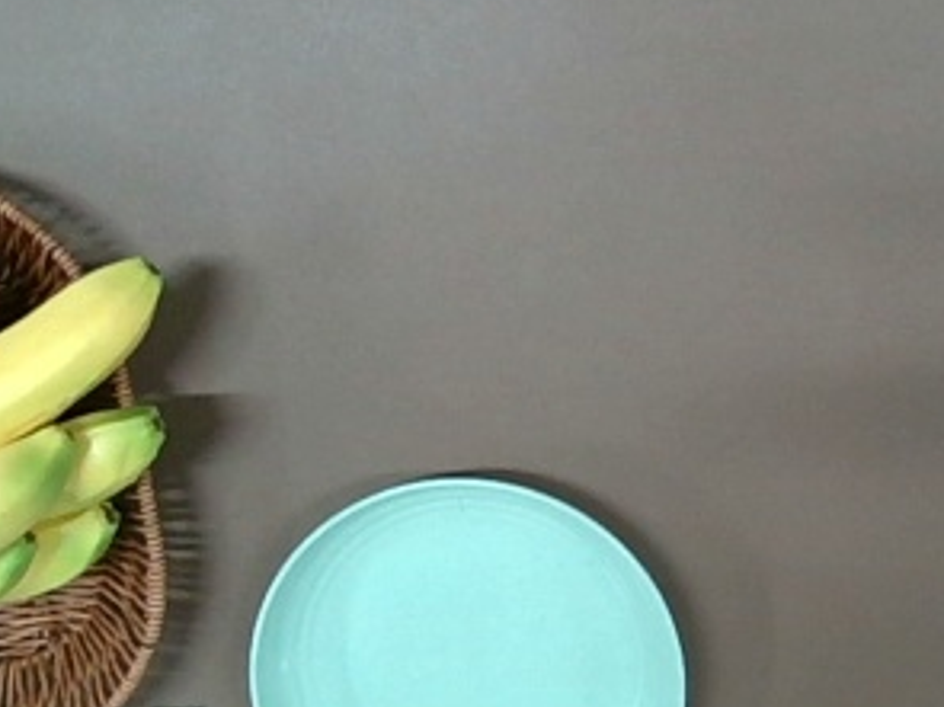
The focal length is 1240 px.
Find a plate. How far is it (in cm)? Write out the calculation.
Pixel: (468, 660)
Opposite edges: (251, 679), (683, 679)
Size in pixels = 683 - 251 = 432 px
True size ≈ 19.9 cm
Distance = focal length × true size / size in pixels = 1240 × 19.9 / 432 = 57.1 cm
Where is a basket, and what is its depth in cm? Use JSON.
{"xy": [4, 689], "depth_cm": 57.9}
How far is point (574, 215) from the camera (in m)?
0.55
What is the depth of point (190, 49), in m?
0.54
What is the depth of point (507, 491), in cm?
55.4
